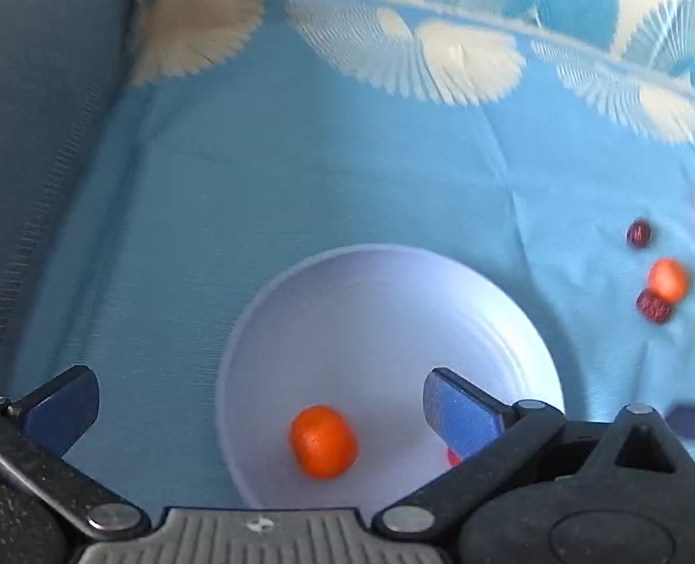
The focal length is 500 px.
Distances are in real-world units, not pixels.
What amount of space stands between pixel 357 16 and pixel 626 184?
0.319 metres

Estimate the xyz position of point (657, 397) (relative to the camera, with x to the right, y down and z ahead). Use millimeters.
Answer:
(222, 83, 299)

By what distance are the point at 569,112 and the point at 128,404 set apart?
0.478 m

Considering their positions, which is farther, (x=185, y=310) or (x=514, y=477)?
(x=185, y=310)

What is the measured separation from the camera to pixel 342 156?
371 millimetres

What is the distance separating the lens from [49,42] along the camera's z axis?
0.853 feet

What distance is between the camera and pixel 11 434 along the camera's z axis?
0.237ft

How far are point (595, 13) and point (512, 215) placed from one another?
1.142ft

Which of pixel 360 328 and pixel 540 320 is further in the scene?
pixel 540 320

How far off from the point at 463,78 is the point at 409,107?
0.287 ft

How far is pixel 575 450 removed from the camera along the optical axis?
0.296 feet

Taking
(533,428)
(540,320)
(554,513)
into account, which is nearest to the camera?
(554,513)

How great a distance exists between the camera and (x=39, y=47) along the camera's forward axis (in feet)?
0.821

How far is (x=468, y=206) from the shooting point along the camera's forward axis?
368mm

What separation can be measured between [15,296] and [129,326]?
0.222 ft

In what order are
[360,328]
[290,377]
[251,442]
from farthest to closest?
1. [360,328]
2. [290,377]
3. [251,442]

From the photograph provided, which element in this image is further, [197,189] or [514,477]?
[197,189]

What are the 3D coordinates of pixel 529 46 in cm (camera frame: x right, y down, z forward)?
(22.2, -26.5, 51.0)

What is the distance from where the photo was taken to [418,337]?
291 mm

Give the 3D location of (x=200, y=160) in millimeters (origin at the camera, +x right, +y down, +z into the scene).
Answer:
(-104, -88, 341)

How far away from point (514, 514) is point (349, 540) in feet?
0.078

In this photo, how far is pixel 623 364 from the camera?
0.308 meters

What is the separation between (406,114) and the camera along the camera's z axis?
1.359ft
